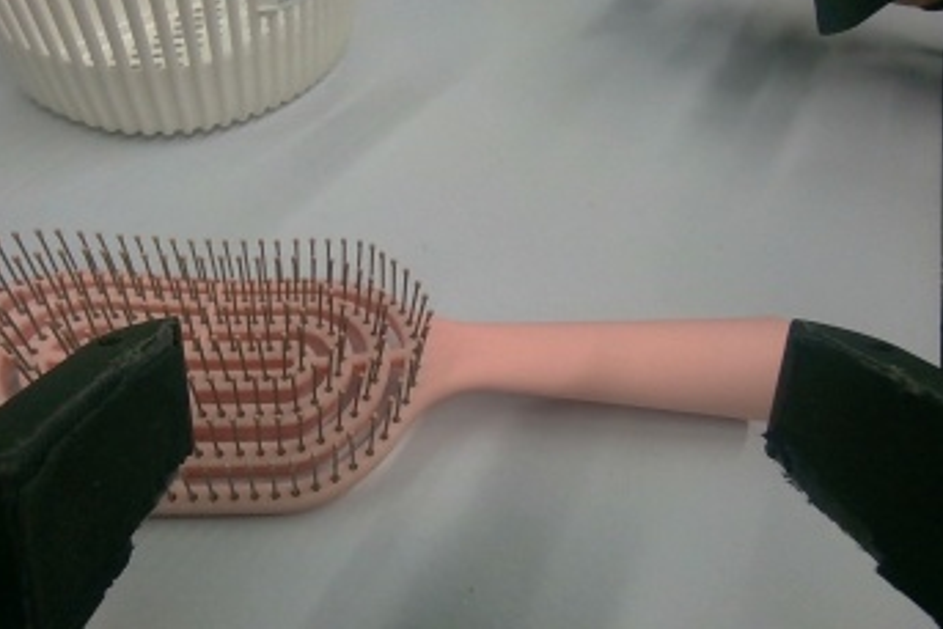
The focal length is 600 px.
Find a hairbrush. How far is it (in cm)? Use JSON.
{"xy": [323, 352], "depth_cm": 17.0}
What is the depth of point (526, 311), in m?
0.202
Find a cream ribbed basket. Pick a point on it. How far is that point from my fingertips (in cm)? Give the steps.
Where the fingertips would meet: at (477, 339), depth ~ 11.4 cm
Cream ribbed basket: at (152, 50), depth ~ 20.1 cm
Ahead = object depth - fingertip depth = 20.1 - 11.4 = 8.7 cm
Right of the fingertips ~ -10.2 cm
Down from the fingertips ~ -9.2 cm
Distance = sqrt(ahead**2 + right**2 + down**2) = sqrt(8.7**2 + (-10.2)**2 + (-9.2)**2) = 16.3 cm
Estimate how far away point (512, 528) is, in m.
0.155
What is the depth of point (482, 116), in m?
0.271
